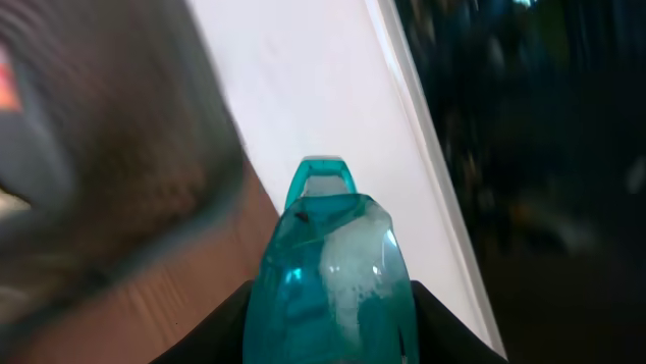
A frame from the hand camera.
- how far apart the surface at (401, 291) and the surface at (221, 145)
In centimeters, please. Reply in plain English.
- As the crow flies, the surface at (401, 291) to the surface at (221, 145) is 61.6 cm.
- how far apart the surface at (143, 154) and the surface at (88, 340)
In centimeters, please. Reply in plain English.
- As the crow flies, the surface at (143, 154) to the surface at (88, 340) is 26.2 cm.
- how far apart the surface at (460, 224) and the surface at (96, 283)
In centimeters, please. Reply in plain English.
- As the crow flies, the surface at (460, 224) to the surface at (96, 283) is 57.8 cm.
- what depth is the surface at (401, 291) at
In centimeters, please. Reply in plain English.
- Seen from the camera, the surface at (401, 291) lies at a depth of 8.1 cm.
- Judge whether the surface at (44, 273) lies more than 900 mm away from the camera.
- nope
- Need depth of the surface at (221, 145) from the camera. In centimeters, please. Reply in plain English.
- The camera is separated from the surface at (221, 145) by 64.9 cm.
